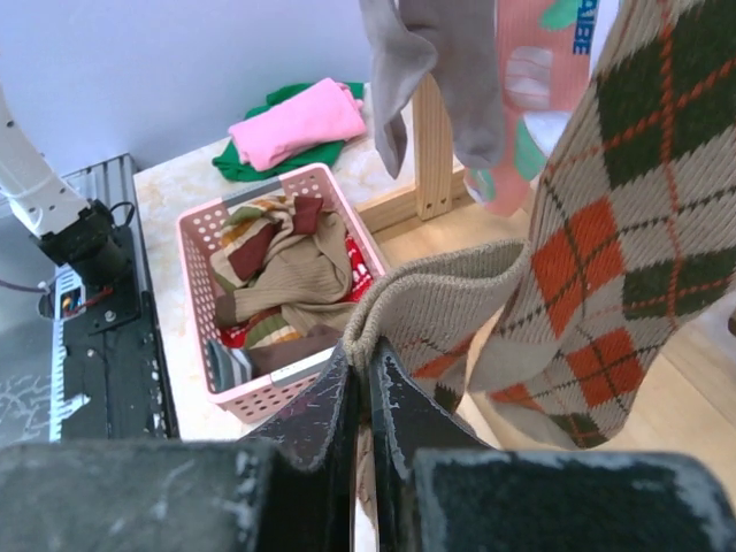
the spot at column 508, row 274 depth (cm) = 15
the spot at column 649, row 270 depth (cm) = 17
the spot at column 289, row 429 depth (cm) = 8
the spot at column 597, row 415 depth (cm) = 24
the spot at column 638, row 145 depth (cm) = 13
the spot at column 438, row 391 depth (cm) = 18
